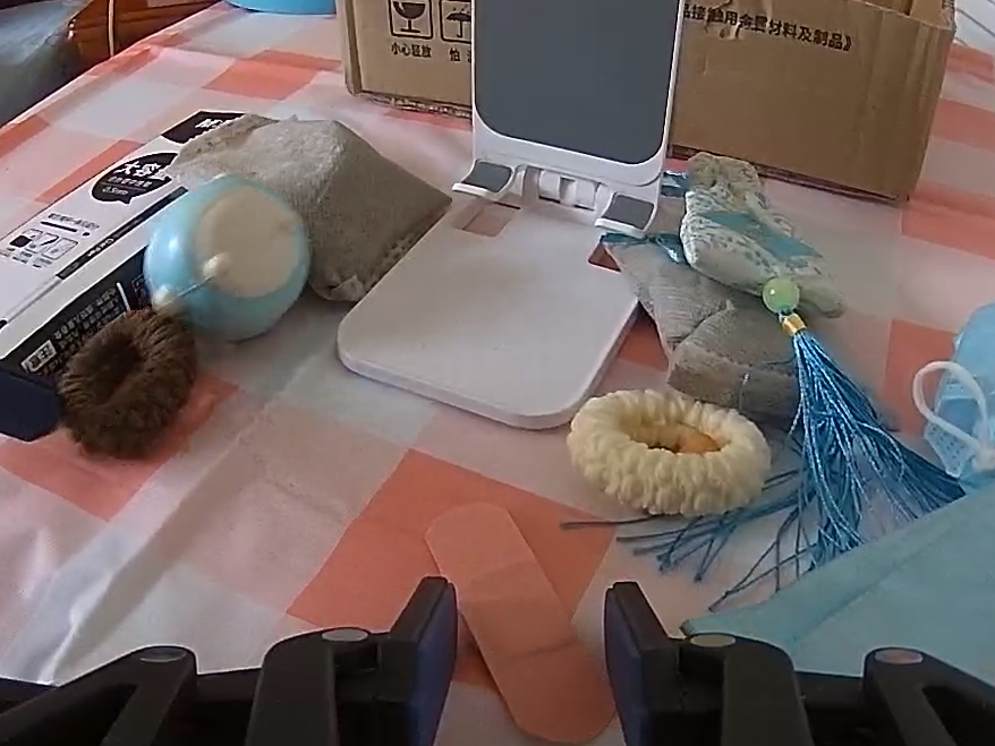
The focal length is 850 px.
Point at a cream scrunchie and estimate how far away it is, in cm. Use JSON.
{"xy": [664, 471], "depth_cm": 18.3}
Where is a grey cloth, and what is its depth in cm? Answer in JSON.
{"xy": [363, 211], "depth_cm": 25.6}
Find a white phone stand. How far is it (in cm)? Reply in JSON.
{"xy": [501, 318], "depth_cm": 23.9}
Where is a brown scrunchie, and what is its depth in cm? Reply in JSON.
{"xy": [129, 379], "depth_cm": 20.9}
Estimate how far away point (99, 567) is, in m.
0.176
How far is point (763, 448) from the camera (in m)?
0.193
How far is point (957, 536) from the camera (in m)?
0.140
